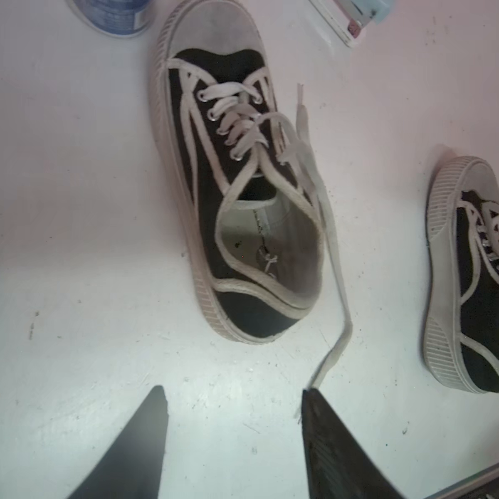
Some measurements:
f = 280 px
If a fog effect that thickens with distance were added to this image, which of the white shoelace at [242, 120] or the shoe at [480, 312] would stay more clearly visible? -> the white shoelace
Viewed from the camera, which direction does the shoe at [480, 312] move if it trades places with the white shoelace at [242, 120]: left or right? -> left
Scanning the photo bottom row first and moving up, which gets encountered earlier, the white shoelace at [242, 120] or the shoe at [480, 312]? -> the shoe
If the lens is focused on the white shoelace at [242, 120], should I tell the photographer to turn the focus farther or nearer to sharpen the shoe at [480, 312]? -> farther
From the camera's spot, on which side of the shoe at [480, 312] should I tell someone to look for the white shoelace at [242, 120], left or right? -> left
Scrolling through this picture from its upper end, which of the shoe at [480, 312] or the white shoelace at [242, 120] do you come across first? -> the white shoelace
